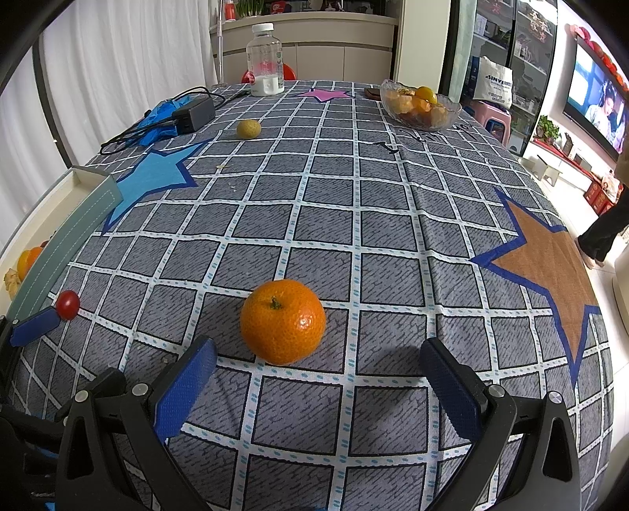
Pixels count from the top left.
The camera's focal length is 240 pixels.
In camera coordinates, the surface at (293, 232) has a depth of 15 centimeters.
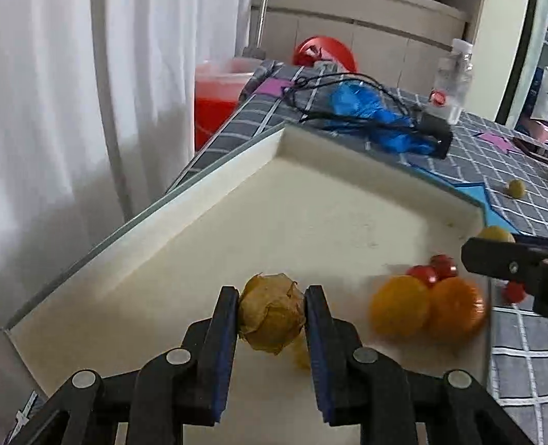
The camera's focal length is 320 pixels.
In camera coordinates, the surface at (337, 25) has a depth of 132 centimeters.
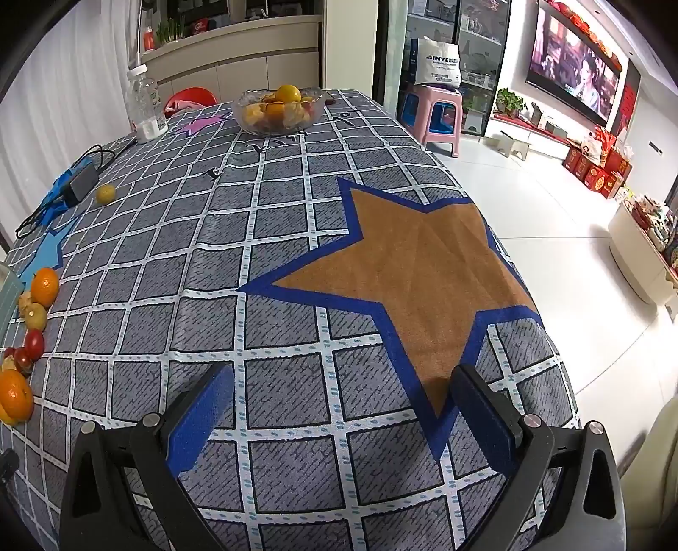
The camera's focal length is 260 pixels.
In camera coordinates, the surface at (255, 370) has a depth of 11 centimeters.
